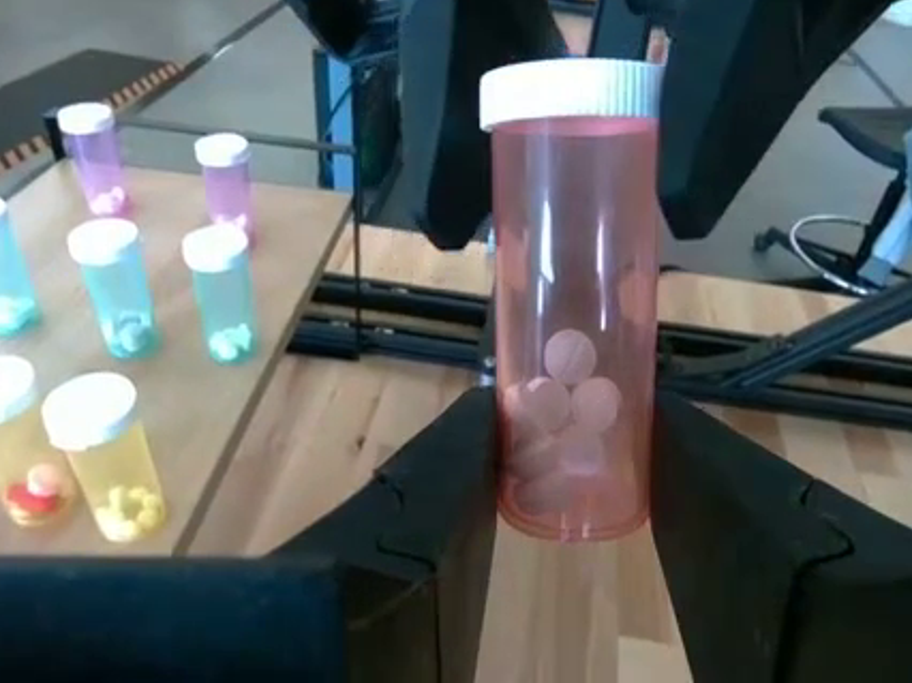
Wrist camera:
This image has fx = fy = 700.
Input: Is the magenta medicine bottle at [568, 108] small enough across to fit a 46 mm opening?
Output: yes
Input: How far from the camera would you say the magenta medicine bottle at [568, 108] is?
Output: 8.9 cm
